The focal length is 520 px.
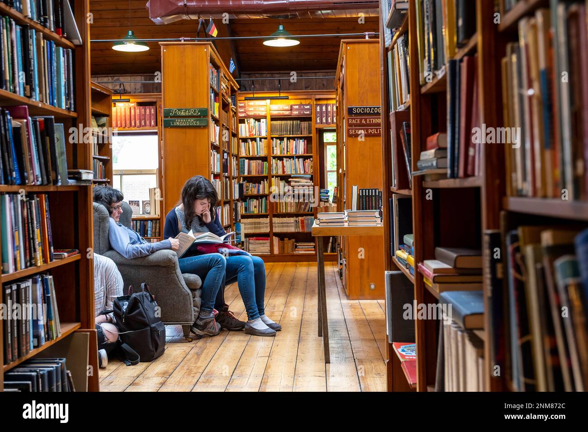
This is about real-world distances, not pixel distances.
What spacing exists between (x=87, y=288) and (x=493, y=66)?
2080 millimetres

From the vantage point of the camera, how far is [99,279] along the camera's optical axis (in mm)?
3432

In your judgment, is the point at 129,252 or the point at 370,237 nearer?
the point at 129,252

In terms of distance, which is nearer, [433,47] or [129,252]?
[433,47]

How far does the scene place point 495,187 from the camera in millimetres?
1058

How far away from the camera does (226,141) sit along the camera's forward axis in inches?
285

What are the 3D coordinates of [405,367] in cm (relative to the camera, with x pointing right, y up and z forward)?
(44, -59, 202)

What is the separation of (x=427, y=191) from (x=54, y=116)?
1.71 meters

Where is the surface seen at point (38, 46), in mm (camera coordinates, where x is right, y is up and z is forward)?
(-1043, 692, 2117)

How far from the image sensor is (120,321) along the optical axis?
128 inches

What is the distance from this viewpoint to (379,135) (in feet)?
17.3

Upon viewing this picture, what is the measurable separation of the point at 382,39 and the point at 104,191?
230 cm

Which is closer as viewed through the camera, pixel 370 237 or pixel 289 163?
pixel 370 237

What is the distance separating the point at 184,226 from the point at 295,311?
4.31 ft

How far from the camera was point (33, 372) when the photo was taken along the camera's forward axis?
195 centimetres

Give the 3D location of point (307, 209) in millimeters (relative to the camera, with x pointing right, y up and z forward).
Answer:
(224, 107, 8430)

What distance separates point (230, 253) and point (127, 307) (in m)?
1.14

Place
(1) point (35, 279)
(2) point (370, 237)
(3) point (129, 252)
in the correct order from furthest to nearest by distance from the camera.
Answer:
(2) point (370, 237) > (3) point (129, 252) > (1) point (35, 279)

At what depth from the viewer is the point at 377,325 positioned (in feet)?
13.6

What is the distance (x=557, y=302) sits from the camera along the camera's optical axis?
823 mm

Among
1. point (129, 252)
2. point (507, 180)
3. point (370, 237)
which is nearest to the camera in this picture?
point (507, 180)

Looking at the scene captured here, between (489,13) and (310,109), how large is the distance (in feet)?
24.7

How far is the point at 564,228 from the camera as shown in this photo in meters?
0.88
